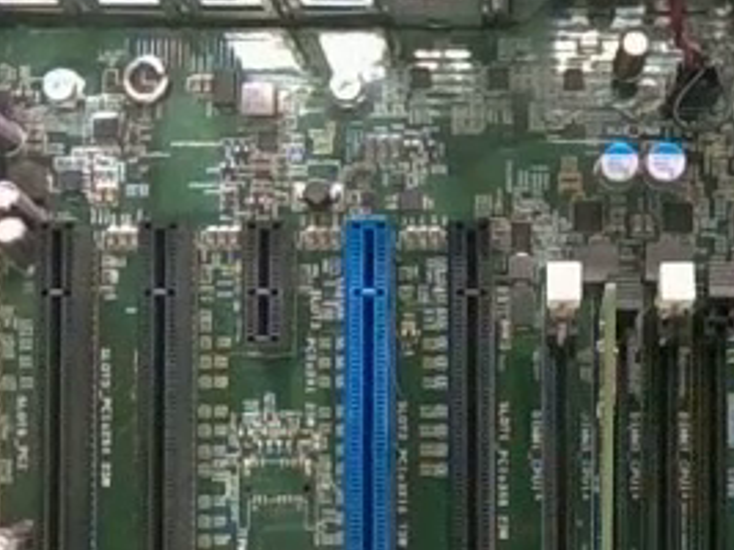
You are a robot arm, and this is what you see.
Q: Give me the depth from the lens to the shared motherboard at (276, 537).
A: 8.7 in.
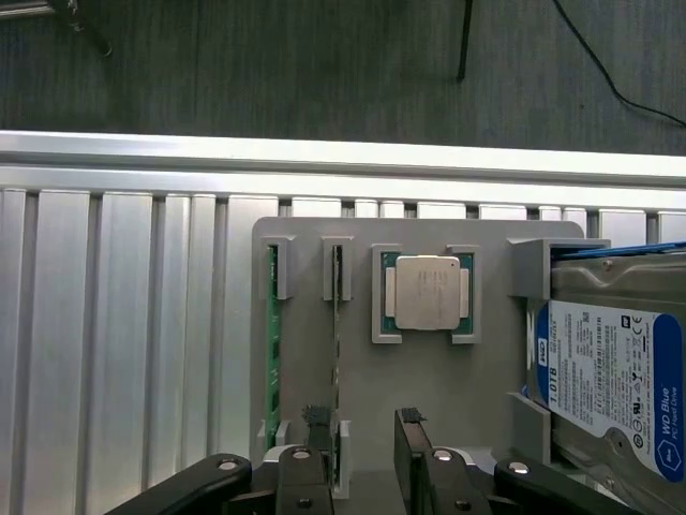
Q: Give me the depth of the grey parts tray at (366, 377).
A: 10.1 in.
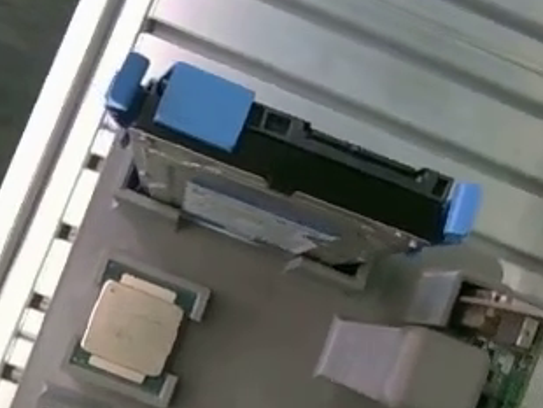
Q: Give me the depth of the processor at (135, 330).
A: 13.2 in.
